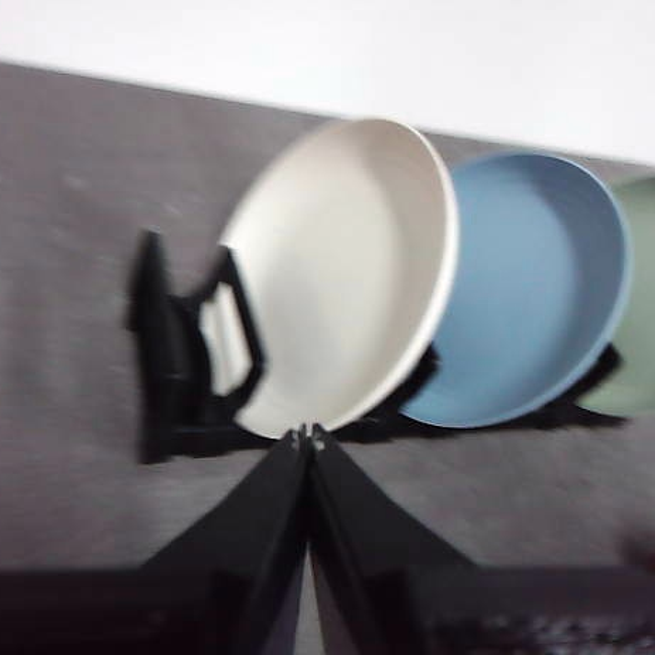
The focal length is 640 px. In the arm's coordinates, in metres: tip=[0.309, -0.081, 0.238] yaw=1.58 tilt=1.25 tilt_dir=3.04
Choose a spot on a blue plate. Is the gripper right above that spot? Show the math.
Blue plate: at (529, 321)
Spot straight below the gripper: below the picture
Offset right in the picture ≈ 0.192 m
Offset up in the picture ≈ 0.238 m
Picture right, in the arm's axes = (cos(yaw), sin(yaw)) = (cos(1.58), sin(1.58)) = (-0.009, 1.000)
Picture up, in the arm's axes = (-sin(yaw), cos(yaw)) = (-1.000, -0.009)
Move = offset right × picture right + offset up × picture up = 0.192 × (-0.009, 1.000) + 0.238 × (-1.000, -0.009) = (-0.240, 0.190) m
Target = tip + move = (0.309, -0.081) + (-0.240, 0.190) = (0.069, 0.109) m
Length of the move = √((-0.240)² + 0.190²) = 0.306 m
Lined up (within 0.02 m)? 0.306 ≥ 0.02, so no
